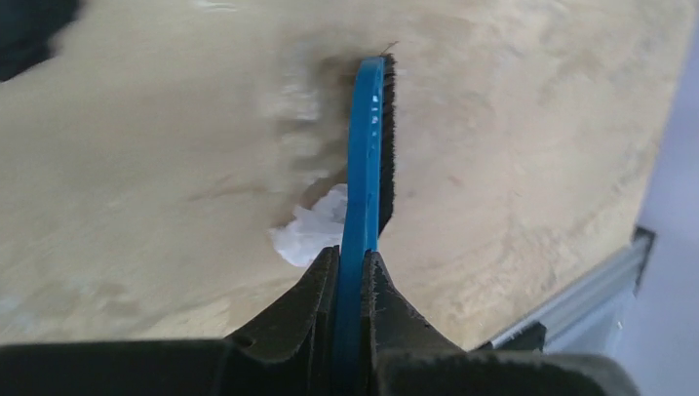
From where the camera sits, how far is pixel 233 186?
0.197 m

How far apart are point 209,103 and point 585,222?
1.200ft

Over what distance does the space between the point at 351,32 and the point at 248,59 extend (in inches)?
1.99

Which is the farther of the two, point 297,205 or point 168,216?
point 297,205

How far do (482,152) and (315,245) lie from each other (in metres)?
0.127

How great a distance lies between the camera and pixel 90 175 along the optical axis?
16.6 centimetres

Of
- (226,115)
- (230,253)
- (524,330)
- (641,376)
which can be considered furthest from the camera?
(641,376)

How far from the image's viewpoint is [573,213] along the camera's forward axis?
0.373m

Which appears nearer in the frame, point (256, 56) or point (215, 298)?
point (256, 56)

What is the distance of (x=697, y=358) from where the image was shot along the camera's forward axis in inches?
18.99

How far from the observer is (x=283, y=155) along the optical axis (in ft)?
0.666

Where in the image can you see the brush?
(368, 146)

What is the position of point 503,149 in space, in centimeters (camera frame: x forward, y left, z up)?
(28.4, -10.7, 3.4)

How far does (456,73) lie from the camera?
23.5cm

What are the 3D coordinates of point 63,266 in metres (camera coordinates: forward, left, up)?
(0.175, 0.115, -0.028)

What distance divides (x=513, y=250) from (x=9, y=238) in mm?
323

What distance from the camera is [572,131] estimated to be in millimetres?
317

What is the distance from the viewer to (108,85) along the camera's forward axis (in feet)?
0.512
